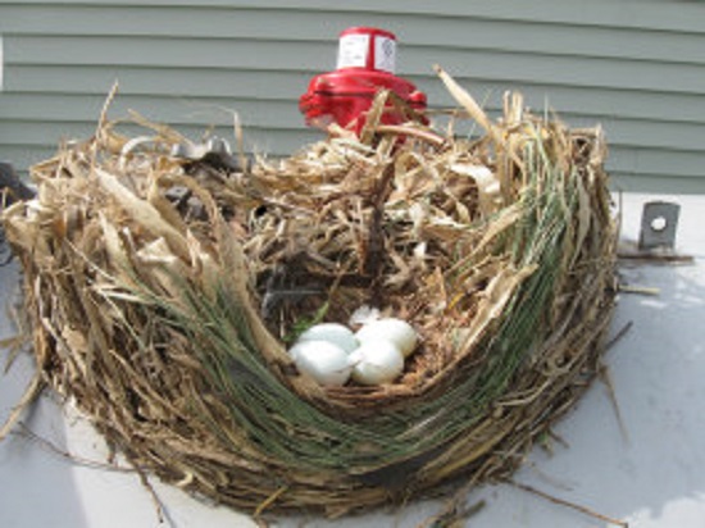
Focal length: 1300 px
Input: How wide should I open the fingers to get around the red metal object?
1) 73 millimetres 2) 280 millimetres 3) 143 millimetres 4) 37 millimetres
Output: 1)
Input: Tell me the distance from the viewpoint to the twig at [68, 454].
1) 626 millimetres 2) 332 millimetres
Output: 1)
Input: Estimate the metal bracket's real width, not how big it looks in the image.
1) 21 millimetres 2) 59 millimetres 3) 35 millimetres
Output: 1)
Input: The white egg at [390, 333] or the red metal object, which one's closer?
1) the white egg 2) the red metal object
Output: 1)
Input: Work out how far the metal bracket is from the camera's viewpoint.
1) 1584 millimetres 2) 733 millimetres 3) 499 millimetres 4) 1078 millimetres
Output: 2)
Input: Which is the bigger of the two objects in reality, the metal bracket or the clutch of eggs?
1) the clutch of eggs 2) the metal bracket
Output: 1)
